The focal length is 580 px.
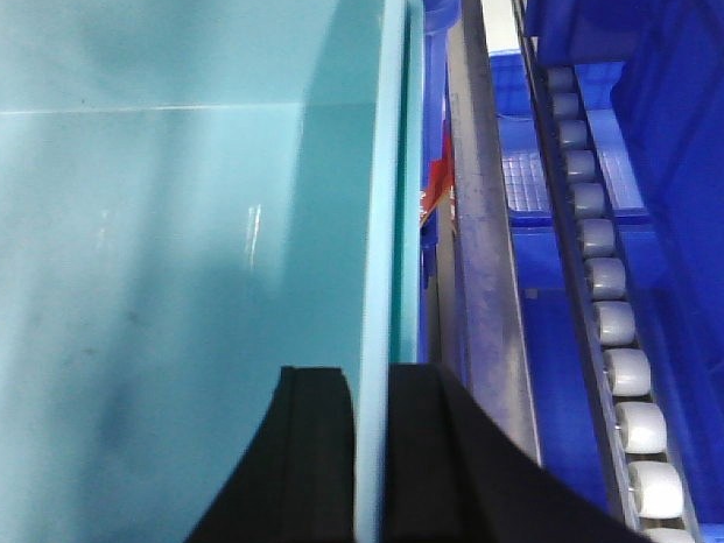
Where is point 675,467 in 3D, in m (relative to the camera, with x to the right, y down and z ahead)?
(0.181, 0.113, 0.341)

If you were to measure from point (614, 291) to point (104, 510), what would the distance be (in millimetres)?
345

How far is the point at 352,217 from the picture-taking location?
22.6 centimetres

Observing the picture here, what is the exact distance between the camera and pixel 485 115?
1.500ft

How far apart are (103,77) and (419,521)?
0.21 m

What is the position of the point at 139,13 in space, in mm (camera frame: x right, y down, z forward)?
(-82, -96, 211)

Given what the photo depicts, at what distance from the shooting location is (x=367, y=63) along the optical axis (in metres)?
0.23

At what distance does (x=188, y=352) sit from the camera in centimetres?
21.1

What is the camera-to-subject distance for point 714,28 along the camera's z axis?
0.33 meters

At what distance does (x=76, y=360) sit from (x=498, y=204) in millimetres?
302

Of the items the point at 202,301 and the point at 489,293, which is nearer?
the point at 202,301

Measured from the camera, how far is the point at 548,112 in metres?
0.53

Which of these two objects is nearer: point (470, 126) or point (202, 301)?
point (202, 301)

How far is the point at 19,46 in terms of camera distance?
0.21 metres

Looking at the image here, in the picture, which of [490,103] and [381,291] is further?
[490,103]

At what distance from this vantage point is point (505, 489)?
0.244ft

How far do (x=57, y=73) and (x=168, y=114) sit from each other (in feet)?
0.14
